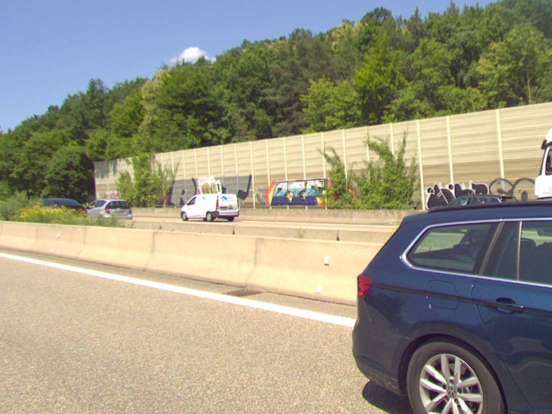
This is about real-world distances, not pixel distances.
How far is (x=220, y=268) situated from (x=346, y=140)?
25922mm

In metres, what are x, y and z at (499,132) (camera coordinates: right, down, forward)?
(11.35, -3.68, 26.40)

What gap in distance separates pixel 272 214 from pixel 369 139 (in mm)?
8812

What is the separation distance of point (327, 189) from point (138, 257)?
81.3 feet

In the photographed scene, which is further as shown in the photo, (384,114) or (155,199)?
(155,199)

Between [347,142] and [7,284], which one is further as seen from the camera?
[347,142]

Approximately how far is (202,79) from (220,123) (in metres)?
4.61

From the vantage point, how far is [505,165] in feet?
85.9

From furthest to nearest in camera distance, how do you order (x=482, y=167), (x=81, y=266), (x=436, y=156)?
(x=436, y=156), (x=482, y=167), (x=81, y=266)

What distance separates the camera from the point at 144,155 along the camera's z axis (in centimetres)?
5909

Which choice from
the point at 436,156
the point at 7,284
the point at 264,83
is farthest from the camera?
the point at 264,83

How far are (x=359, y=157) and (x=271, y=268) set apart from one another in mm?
25811

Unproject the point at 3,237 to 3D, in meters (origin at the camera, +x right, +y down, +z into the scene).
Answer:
(-8.86, 0.96, 19.81)

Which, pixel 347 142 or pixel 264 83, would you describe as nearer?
pixel 347 142

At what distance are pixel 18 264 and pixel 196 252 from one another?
623cm

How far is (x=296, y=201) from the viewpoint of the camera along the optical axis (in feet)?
127

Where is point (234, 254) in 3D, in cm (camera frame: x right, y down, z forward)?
(-68, 79, 971)

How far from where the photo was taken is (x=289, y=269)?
8.52 metres

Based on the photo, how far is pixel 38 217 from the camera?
19.3 meters

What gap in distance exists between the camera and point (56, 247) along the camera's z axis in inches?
633

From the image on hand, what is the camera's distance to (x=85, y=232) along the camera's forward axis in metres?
14.7

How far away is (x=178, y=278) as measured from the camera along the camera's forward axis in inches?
426

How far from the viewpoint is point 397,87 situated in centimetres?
4636
